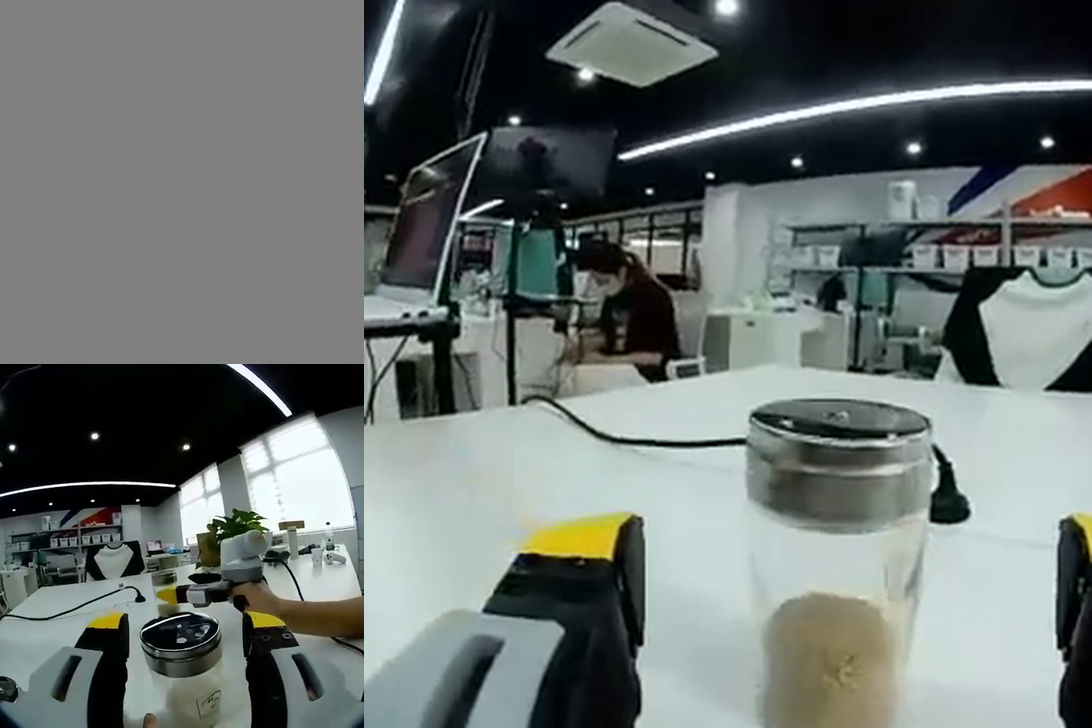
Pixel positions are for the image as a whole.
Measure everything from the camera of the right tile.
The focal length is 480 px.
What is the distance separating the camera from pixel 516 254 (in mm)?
1730

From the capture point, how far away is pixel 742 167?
5827mm

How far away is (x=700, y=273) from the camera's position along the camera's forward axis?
231.63 inches

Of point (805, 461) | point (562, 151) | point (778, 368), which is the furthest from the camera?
point (562, 151)

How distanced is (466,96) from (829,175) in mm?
5387

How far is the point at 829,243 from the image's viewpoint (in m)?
5.245

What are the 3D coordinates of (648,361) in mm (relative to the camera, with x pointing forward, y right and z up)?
(2257, -380, 6)

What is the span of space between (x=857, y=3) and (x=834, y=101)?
1.304 m

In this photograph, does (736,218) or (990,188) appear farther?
(736,218)

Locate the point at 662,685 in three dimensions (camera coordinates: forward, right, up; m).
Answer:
(0.168, -0.037, -0.135)

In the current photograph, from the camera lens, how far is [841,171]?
5626 mm

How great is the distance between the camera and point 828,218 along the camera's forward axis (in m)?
5.376

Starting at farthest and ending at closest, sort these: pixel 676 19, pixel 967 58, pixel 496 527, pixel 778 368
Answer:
pixel 967 58 > pixel 676 19 > pixel 778 368 > pixel 496 527

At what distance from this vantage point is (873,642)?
12.1cm

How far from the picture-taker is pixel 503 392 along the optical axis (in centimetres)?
182.6

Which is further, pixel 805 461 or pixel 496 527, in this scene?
pixel 496 527

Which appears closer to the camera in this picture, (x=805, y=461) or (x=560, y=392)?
(x=805, y=461)

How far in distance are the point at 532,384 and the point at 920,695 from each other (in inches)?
83.90

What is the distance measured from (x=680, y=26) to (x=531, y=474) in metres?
3.050

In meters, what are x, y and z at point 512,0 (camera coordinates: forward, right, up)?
(2.358, -1.712, 2.339)

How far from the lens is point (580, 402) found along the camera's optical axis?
0.664m

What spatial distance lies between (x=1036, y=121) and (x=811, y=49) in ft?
8.387

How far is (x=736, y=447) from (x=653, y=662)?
322 millimetres
